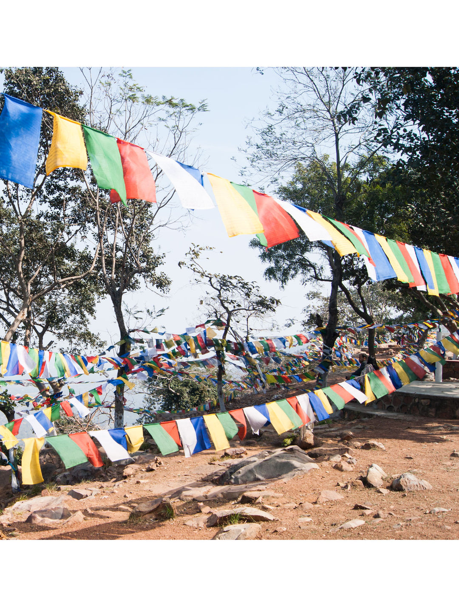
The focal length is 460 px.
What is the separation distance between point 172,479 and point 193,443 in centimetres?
370

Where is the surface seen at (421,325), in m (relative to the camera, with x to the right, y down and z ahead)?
(5.59, 0.59, 13.25)

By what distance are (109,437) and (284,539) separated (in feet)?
6.60

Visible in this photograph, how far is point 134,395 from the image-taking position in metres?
17.3

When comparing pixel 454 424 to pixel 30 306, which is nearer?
pixel 454 424

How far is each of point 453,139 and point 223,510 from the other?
823cm

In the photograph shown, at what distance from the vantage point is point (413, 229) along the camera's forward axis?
41.9 feet

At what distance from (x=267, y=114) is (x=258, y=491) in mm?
11127

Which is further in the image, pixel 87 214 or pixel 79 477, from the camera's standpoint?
pixel 87 214

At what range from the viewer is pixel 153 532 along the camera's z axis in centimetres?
543

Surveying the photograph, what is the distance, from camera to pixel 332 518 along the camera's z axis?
195 inches

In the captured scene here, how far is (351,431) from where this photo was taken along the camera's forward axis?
9367 millimetres

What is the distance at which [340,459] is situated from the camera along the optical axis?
23.5 feet

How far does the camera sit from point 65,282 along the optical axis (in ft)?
45.0

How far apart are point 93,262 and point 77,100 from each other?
448 cm

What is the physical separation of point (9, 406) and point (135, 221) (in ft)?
20.7

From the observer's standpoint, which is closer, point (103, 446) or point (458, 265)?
point (103, 446)

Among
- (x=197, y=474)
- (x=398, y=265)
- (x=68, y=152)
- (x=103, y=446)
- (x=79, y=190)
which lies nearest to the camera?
(x=68, y=152)

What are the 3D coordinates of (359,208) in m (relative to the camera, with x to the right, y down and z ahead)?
(3.51, -2.63, 12.28)

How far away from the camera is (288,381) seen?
9.59 meters

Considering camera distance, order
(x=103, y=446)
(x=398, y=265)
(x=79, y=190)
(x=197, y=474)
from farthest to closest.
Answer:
(x=79, y=190) → (x=197, y=474) → (x=398, y=265) → (x=103, y=446)

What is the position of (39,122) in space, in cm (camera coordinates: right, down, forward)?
(-145, -140, 348)

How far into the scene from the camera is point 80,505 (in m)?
7.16
